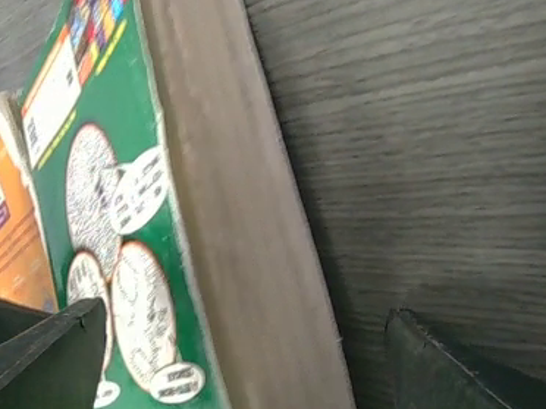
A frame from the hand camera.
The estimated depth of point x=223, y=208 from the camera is 14.8 cm.
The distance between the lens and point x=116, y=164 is 17.5 cm.
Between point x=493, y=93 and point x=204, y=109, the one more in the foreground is point x=493, y=93.
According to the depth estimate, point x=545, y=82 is 12.0 cm from the camera.
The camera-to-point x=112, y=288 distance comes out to 18.5 cm.
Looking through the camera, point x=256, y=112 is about 16.2 cm away.
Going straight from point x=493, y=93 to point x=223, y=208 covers 6.9 cm.
